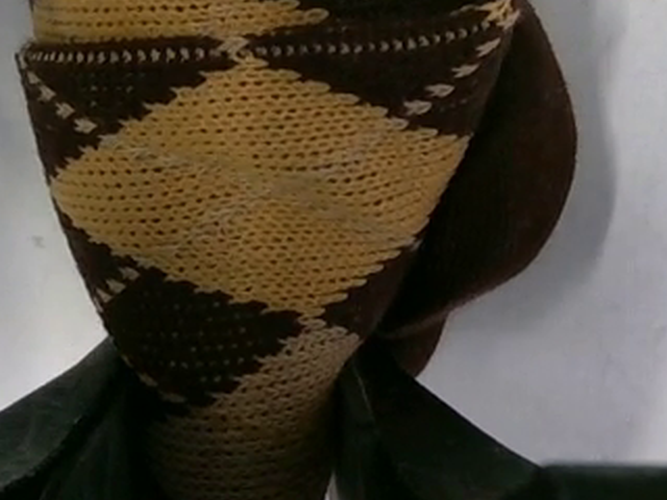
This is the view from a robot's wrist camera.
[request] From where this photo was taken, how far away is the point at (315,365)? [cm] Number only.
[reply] 10.4
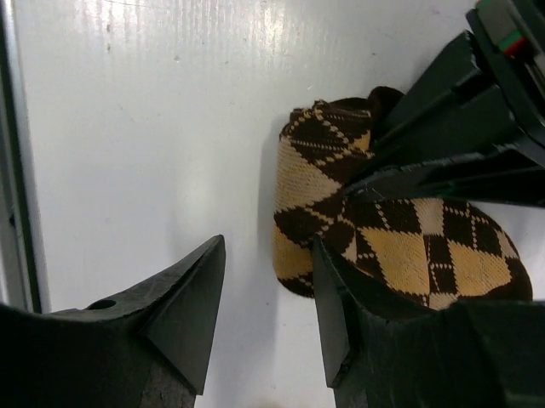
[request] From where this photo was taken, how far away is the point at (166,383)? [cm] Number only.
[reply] 7.7
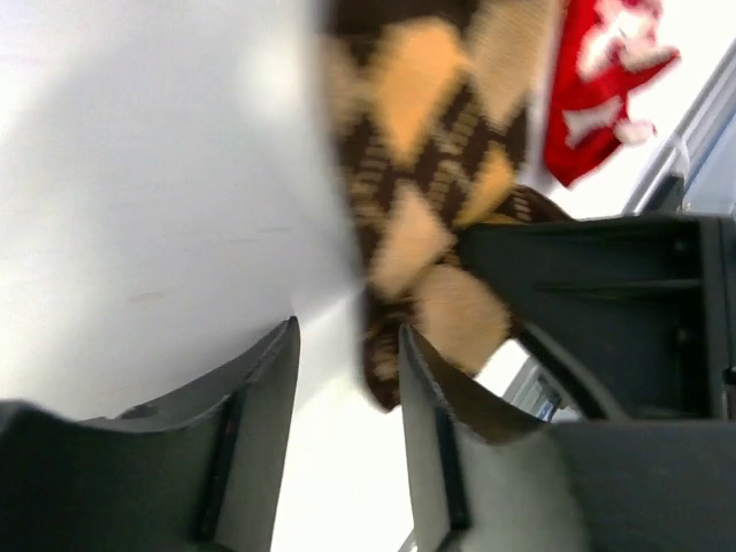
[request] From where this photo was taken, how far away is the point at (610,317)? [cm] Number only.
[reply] 14.5
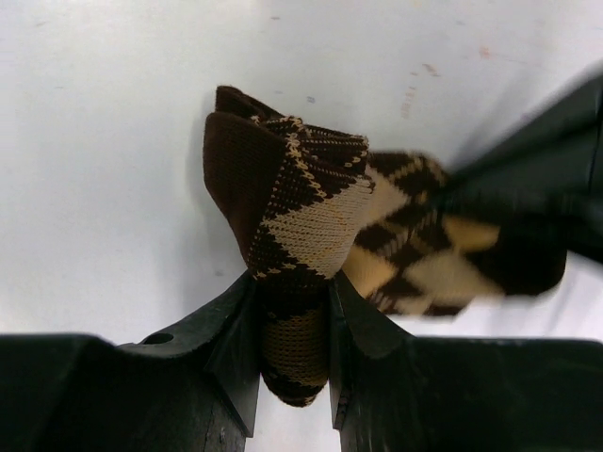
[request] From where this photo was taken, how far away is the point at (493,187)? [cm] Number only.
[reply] 13.1
